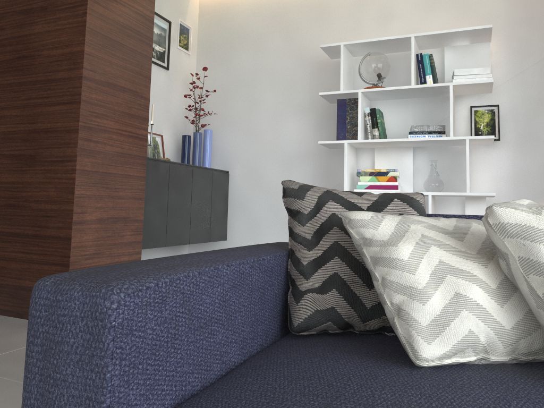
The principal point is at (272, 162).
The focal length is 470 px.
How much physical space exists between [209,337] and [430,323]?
413mm

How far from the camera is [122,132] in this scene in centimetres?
273

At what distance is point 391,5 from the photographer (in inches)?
141

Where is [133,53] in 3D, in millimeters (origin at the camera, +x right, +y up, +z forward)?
(-833, 651, 2825)

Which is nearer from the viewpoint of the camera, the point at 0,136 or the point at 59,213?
the point at 59,213

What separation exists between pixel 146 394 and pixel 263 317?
41 cm

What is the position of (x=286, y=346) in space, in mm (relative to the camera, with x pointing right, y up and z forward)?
(32, -412, 1051)

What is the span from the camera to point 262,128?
3.92 metres

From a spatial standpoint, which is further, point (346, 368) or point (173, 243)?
point (173, 243)

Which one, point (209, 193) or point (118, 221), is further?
point (209, 193)

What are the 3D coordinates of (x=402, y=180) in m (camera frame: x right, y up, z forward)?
(0.94, -0.14, 3.39)

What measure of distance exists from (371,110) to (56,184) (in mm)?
2097

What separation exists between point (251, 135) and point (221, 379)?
317 cm

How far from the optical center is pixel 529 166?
311 cm

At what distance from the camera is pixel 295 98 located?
12.6 ft

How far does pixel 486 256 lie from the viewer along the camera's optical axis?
102cm

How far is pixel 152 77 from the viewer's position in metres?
3.67

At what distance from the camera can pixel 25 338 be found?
2.11 m

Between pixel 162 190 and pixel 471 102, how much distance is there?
2.22m

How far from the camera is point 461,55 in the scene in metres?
3.32

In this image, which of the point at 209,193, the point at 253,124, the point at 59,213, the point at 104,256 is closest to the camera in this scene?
the point at 59,213

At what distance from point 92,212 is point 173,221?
2.60 feet

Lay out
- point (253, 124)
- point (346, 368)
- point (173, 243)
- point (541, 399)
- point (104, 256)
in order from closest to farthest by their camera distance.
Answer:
point (541, 399)
point (346, 368)
point (104, 256)
point (173, 243)
point (253, 124)
